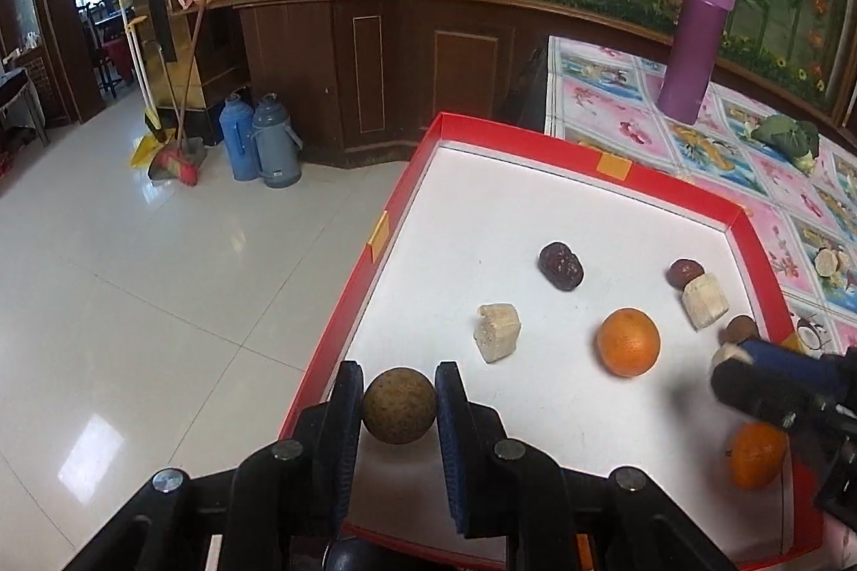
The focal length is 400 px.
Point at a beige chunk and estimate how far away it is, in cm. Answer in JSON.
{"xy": [498, 329], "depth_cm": 15.9}
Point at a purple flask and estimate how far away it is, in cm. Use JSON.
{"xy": [698, 37], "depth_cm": 32.9}
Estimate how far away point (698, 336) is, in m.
0.18
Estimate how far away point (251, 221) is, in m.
1.45
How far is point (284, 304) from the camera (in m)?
1.19
